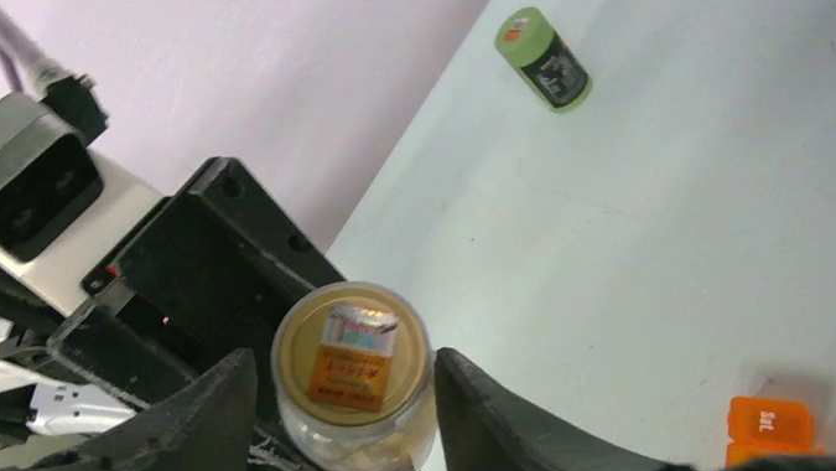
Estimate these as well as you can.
Question: Say whether the orange box at (770, 423) is left of the gripper.
Answer: no

Question: Would the orange box at (770, 423) remain out ahead of the end effector after it moves 11 cm forward?
Answer: no

